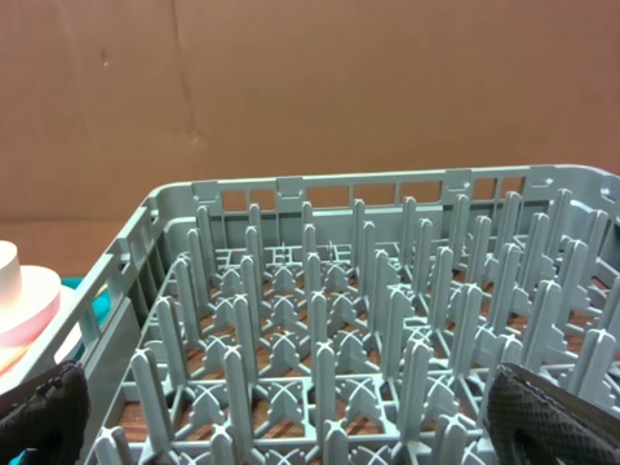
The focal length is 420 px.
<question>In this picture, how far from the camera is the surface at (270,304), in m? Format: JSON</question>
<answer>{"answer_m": 0.426}</answer>
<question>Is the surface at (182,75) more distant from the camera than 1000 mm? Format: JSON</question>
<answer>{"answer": false}</answer>
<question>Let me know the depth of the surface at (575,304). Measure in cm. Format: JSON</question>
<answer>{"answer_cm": 40.2}</answer>
